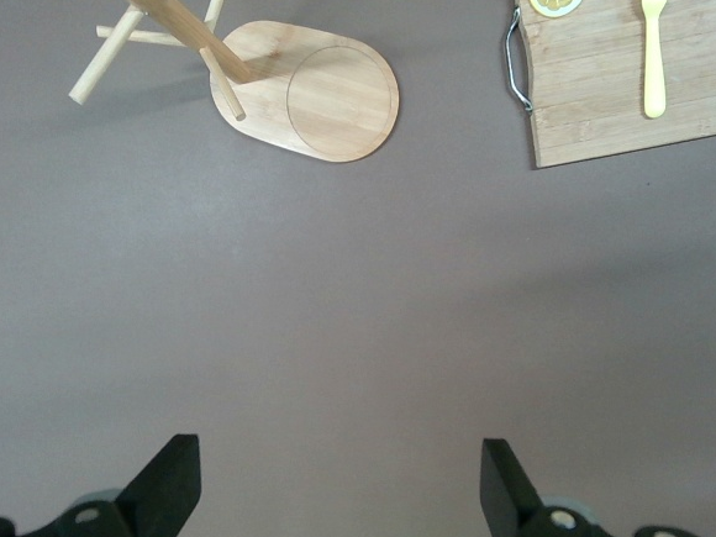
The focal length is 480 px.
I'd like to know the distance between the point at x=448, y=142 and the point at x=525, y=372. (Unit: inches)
11.8 in or so.
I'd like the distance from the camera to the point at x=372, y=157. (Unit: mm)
That's 570 mm.
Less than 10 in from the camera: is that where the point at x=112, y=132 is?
Nope
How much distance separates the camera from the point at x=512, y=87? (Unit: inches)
Close to 21.5 in.
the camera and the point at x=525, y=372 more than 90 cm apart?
Nope
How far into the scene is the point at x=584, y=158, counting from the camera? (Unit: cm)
The point at x=584, y=158 sits about 54.1 cm away.
